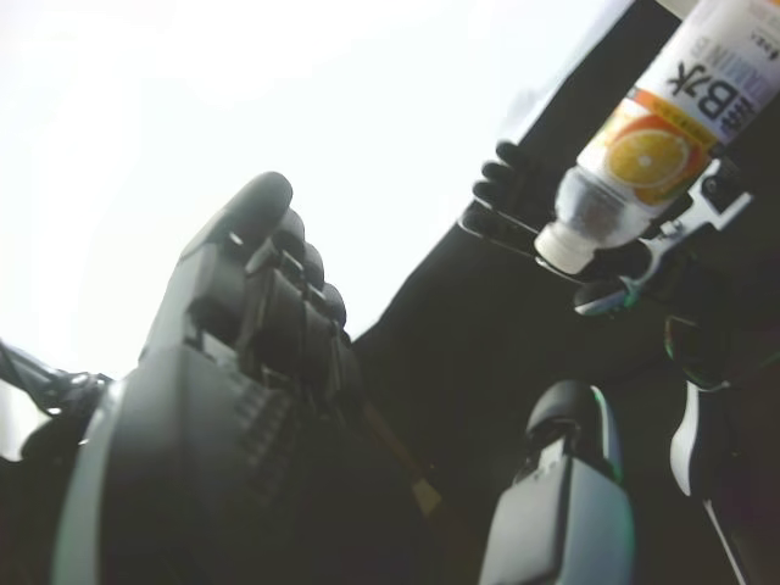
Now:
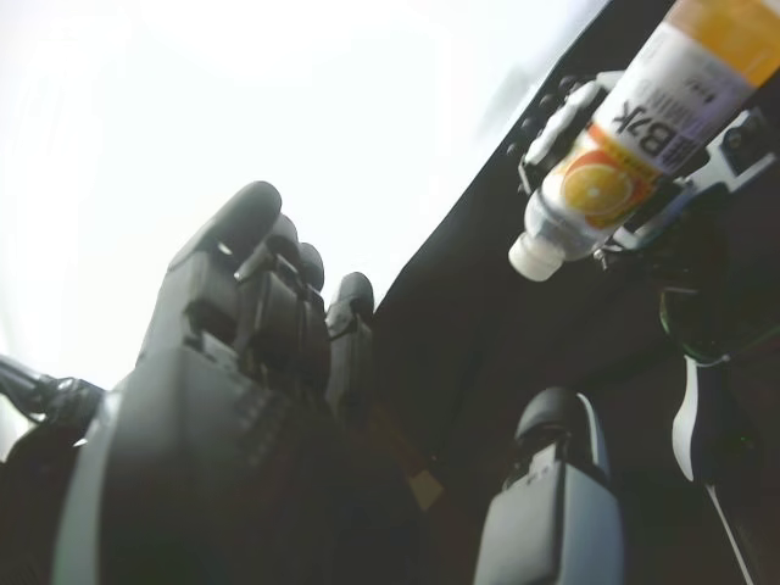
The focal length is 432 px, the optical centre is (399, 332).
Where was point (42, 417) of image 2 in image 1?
[56, 411]
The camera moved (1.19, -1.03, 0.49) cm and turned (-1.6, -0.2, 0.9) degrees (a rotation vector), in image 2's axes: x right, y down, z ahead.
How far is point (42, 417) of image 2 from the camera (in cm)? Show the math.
Same point in image 1: (56, 411)
Lens distortion: too large to triangulate
Depth ≈ 33.5 cm
